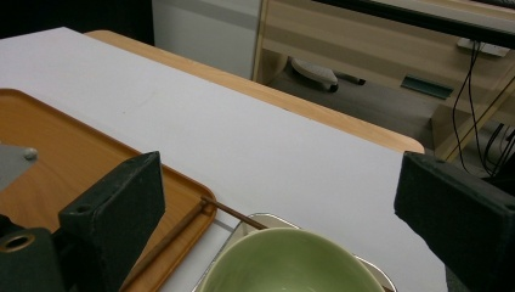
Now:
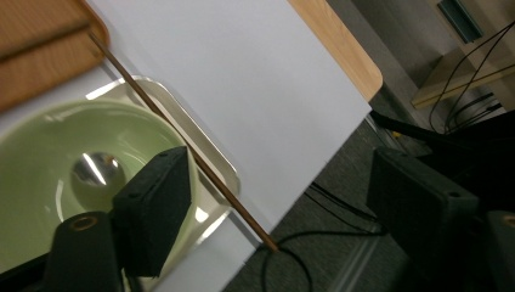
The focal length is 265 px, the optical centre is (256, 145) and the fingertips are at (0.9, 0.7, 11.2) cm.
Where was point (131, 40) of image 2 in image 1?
[227, 192]
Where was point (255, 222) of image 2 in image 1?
out of view
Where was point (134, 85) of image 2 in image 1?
[250, 222]
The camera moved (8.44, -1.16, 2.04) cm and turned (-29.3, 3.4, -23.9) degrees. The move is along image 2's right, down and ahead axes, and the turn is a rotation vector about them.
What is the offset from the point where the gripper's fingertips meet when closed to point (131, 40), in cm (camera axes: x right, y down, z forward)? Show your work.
Match in image 1: (227, 192)
Lens distortion: small
Without the rotation = (227, 192) rotated by (29.3, -3.4, 23.9) degrees = (221, 35)
Parallax in x = 221 - 131 = 90 px
Pixels from centre = 221 - 256 = -35 px
Depth = (focal length * move right - pixels from centre * move ahead) / parallax = (265 * 8.44 - (-35) * 2.04) / 90 = (2236.6 - (-71.4)) / 90 = 2308 / 90 = 25.6 cm
Right of the camera = (x - centre x) * depth / focal length = (131 - 256) * 25.6 / 265 = -12.1 cm
Down from the camera = (y - centre y) * depth / focal length = (40 - 145) * 25.6 / 265 = -10.1 cm
From the fingertips = (right, down, depth) - fingertips = (-12.1, -10.1, 25.6) - (0.9, 0.7, 11.2) = (-13.0, -10.8, 14.4) cm
Is that point where the fingertips would close? no
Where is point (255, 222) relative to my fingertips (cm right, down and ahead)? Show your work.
Match in image 1: out of view, so can't triangulate
Depth ≈ 23.6 cm
Right of the camera = (x - centre x) * depth / focal length = (255 - 256) * 23.6 / 265 = -0.1 cm
Down from the camera = (y - centre y) * depth / focal length = (222 - 145) * 23.6 / 265 = 6.9 cm
From the fingertips = (right, down, depth) - fingertips = (-0.1, 6.9, 23.6) - (0.9, 0.7, 11.2) = (-1.0, 6.2, 12.4) cm
Is that point where the fingertips would close? no
